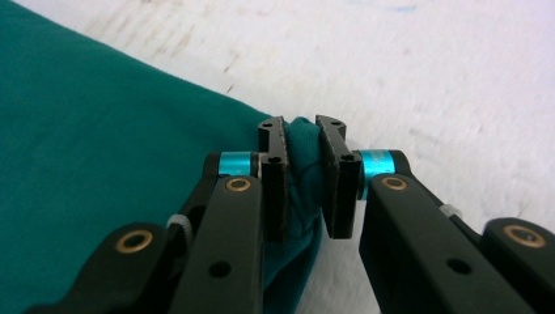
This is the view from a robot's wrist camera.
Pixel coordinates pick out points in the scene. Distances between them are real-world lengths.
From the spot at pixel (431, 16) to the spot at pixel (295, 100) it is 8 cm.
From the spot at pixel (367, 109) to the spot at pixel (92, 43) it is 15 cm.
From the spot at pixel (350, 47) to the spot at pixel (401, 216) it is 10 cm.
The additional distance from the camera to the spot at pixel (92, 43), beyond the spot at pixel (367, 109), is 3 cm.
